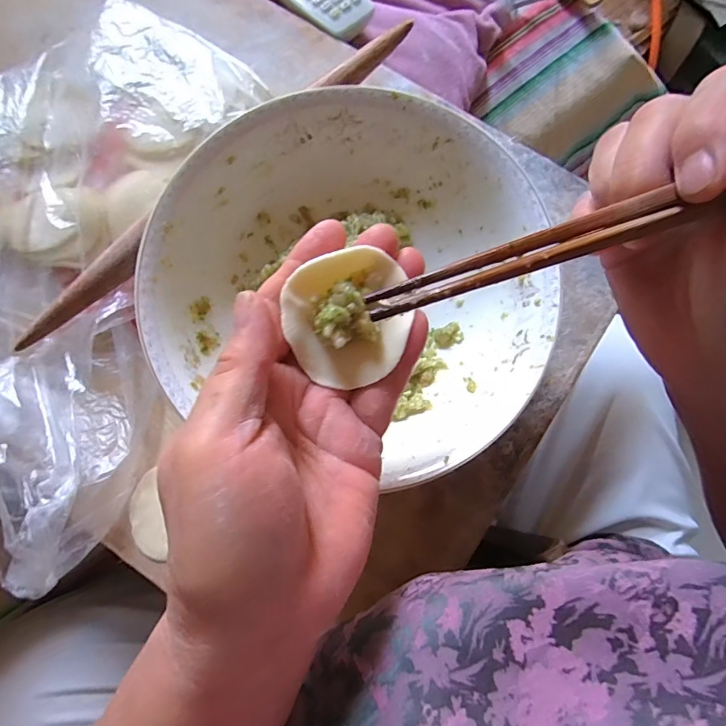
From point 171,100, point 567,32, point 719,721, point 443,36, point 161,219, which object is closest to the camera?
point 719,721

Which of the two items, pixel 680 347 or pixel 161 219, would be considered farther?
pixel 161 219

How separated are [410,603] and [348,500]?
0.059 m

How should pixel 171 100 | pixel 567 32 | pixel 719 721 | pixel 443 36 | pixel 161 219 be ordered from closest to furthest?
pixel 719 721
pixel 161 219
pixel 171 100
pixel 443 36
pixel 567 32

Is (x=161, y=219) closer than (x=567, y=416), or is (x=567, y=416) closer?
(x=161, y=219)

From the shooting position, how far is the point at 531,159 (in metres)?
0.333

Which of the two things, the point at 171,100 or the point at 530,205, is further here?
the point at 171,100

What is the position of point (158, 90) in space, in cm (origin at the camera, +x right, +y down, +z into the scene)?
(-13.8, -18.3, 30.2)

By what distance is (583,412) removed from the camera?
404mm

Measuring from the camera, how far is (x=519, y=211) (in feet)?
0.827

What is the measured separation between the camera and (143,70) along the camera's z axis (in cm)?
30.6

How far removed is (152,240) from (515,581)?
0.238m

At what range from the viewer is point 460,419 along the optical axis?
9.44 inches

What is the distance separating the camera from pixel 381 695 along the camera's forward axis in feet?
0.568

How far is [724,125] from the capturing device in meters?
0.134

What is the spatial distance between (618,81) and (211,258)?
0.432 m

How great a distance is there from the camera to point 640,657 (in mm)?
165

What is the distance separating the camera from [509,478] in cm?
28.6

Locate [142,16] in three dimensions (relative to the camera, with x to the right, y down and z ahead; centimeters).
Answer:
(-15.6, -24.5, 31.8)

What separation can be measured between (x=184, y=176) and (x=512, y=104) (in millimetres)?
324

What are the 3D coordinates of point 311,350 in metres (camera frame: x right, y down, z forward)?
(-0.021, -0.005, 0.180)

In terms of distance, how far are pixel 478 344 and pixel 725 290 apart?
0.425ft

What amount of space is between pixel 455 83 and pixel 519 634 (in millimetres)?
403
